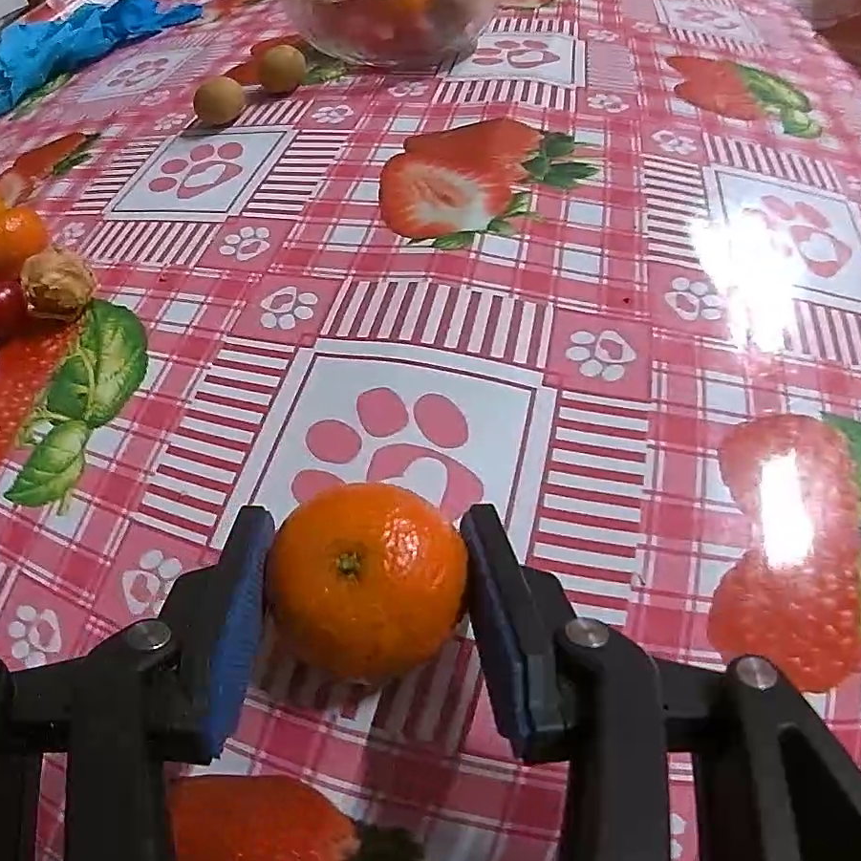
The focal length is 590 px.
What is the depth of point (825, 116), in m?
0.214
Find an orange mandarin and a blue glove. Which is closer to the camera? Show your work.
Orange mandarin: pixel (366, 582), depth ≈ 9.5 cm
Blue glove: pixel (65, 45), depth ≈ 38.0 cm
Compare the depths: 9.5 < 38.0
Closer to the camera: orange mandarin
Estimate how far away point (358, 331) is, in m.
0.173
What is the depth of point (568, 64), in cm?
26.1
